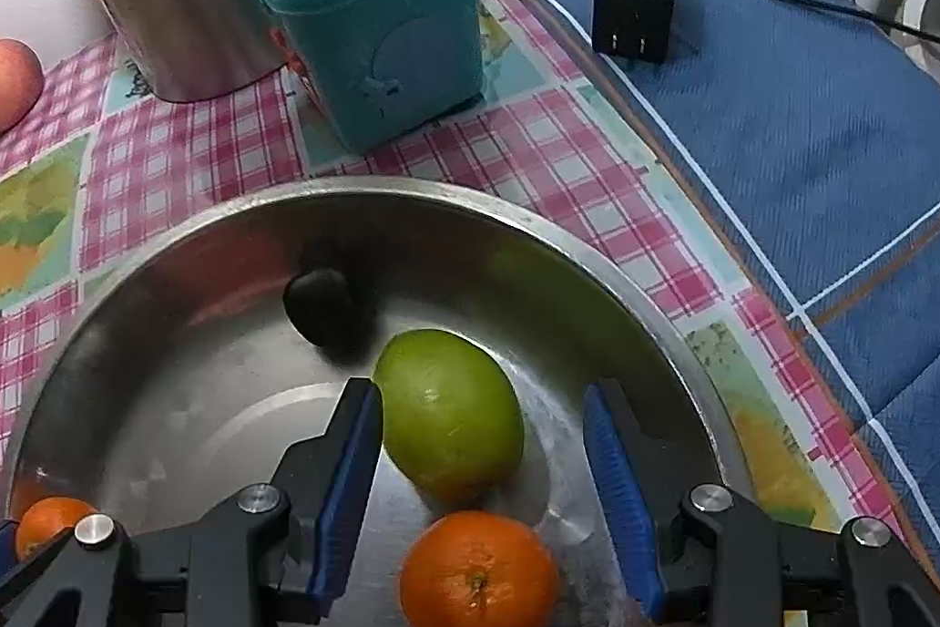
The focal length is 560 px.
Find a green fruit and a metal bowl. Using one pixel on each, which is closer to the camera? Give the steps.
Green fruit: at (452, 411), depth ≈ 13.4 cm
Metal bowl: at (178, 386), depth ≈ 17.9 cm
Compare the depths: 13.4 < 17.9
Closer to the camera: green fruit
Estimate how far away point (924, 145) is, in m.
0.207
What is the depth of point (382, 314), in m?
0.186
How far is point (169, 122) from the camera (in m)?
0.268
